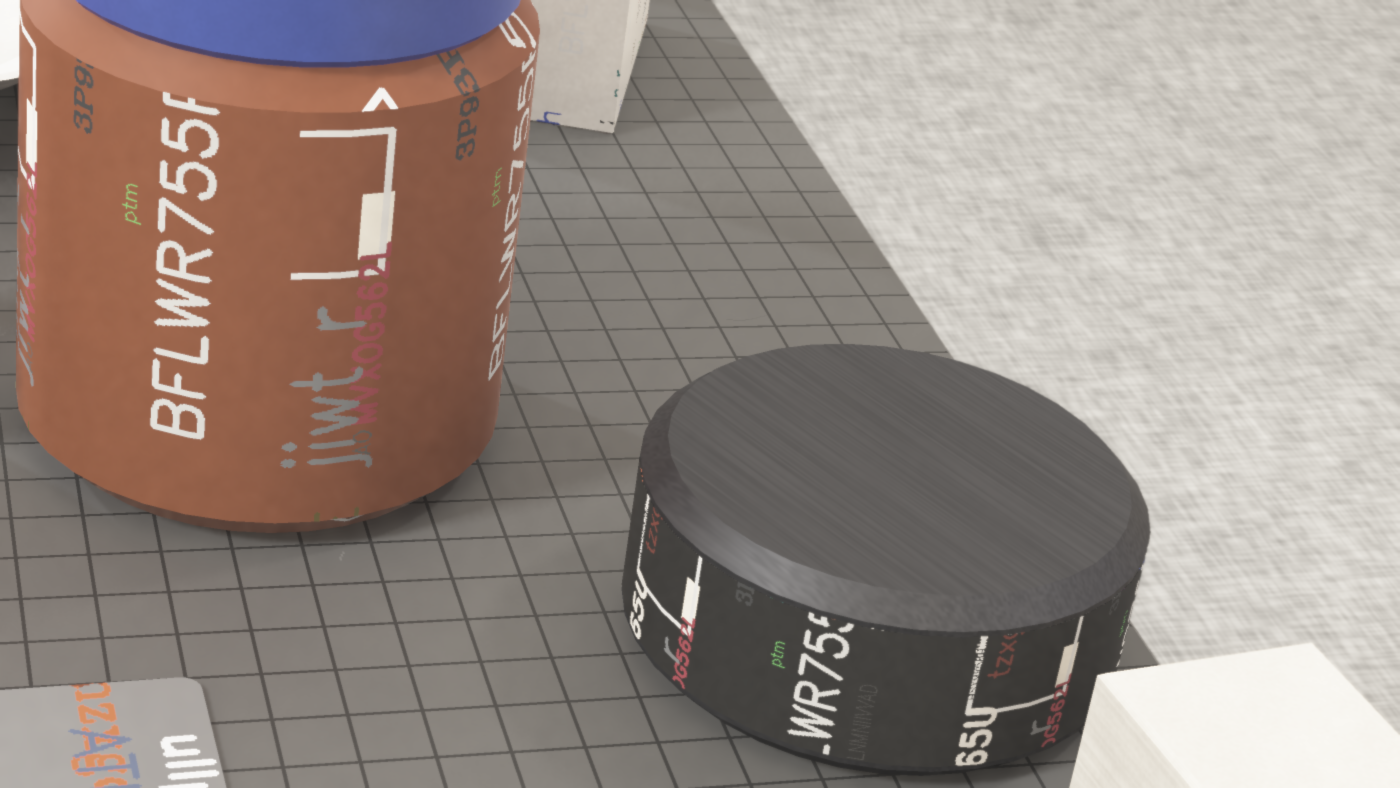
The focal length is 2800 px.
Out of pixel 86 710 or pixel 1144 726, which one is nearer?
pixel 1144 726

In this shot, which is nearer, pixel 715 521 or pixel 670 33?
pixel 715 521

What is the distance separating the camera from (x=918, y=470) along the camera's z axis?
1.506 ft

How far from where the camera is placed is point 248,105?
43.4cm

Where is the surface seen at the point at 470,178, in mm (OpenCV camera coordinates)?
(-38, -35, 459)

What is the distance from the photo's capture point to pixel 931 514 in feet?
1.469

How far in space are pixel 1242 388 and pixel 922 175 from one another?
0.422 metres

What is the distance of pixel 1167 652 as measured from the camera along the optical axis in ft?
6.524

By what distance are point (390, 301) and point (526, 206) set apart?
144 mm

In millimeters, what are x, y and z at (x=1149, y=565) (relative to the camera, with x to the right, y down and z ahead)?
(335, 128, 2085)

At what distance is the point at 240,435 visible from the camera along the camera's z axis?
18.25 inches

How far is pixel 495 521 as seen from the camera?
0.493 metres

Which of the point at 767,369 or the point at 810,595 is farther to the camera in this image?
the point at 767,369

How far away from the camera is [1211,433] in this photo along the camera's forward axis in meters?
2.270

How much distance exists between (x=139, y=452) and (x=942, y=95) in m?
2.366

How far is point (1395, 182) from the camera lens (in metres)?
2.752

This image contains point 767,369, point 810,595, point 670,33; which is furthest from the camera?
point 670,33

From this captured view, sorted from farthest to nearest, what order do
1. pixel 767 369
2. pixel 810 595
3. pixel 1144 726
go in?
pixel 767 369
pixel 810 595
pixel 1144 726

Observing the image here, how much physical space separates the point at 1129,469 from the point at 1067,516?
1773 mm

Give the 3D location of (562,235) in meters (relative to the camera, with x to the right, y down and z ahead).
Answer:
(-0.029, -0.033, 0.591)

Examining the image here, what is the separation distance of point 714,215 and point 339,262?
0.171m

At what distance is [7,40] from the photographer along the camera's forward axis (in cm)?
62.9
